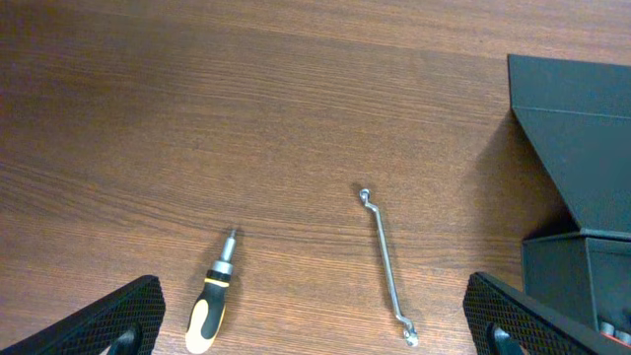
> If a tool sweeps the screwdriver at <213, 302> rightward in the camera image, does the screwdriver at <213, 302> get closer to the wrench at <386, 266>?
yes
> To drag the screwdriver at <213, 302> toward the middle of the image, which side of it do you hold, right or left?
right
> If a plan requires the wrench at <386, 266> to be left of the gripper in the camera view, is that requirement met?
no
